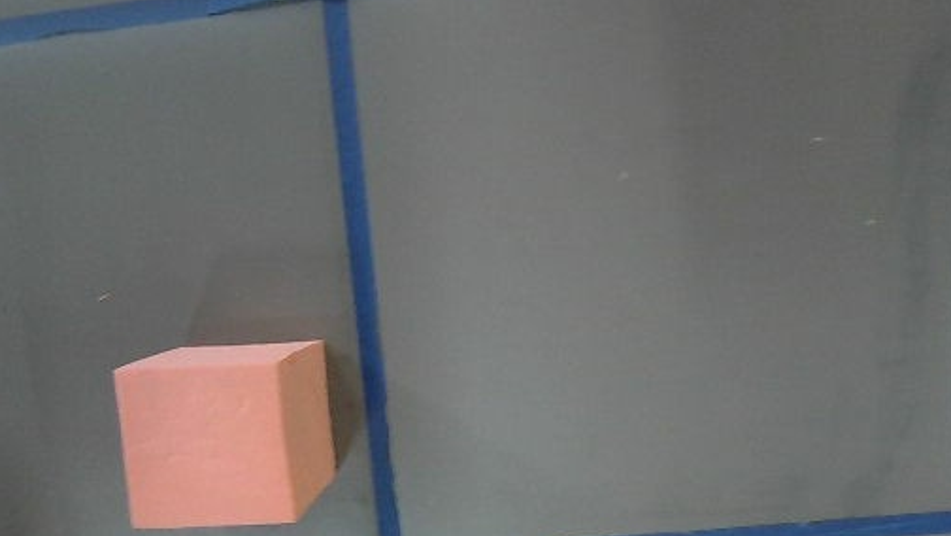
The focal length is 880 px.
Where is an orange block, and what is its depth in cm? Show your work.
Pixel: (227, 446)
Endpoints: (122, 446), (329, 425)
Size in the image = √((329 - 122)² + (446 - 425)²) = 208 px
Real size ≈ 7.9 cm
Depth = focal length × real size / size in the image = 880 × 7.9 / 208 = 33.4 cm
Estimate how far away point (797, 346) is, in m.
0.352
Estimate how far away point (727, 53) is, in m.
0.335
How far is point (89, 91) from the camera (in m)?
0.353
